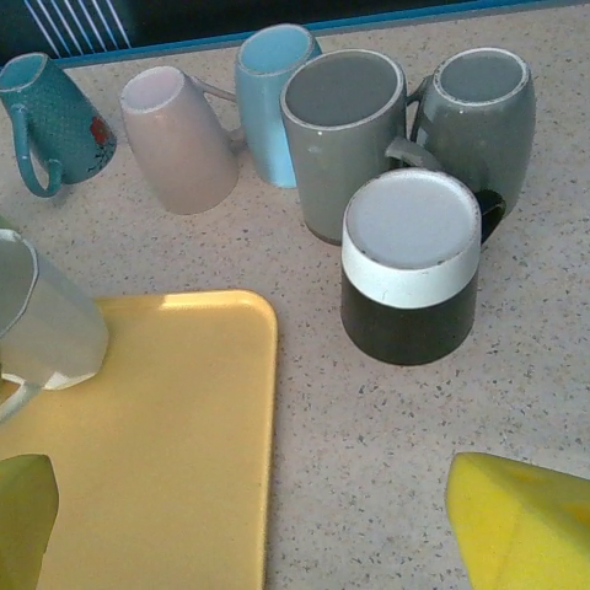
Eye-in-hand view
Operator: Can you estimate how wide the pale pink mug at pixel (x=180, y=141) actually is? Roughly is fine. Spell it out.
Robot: eight centimetres
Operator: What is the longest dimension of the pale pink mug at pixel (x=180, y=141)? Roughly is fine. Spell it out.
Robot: twelve centimetres
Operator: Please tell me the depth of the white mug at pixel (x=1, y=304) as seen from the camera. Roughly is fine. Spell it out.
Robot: thirty-one centimetres
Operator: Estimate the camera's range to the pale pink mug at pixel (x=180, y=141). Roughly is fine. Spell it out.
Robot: thirty-seven centimetres
